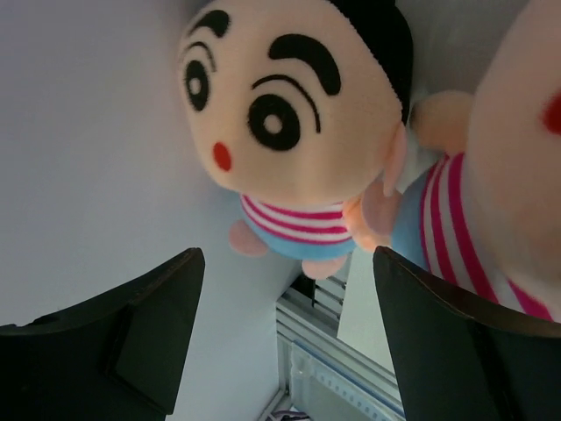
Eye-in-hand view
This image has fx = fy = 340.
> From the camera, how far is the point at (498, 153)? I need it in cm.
7.9 centimeters
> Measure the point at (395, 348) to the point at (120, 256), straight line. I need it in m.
0.149 meters
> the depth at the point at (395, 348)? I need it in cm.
11.7 centimeters
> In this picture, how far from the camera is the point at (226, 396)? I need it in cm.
41.4 centimeters
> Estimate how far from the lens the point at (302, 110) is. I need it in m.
0.124 meters
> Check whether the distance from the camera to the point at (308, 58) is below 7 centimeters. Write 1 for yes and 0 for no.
0
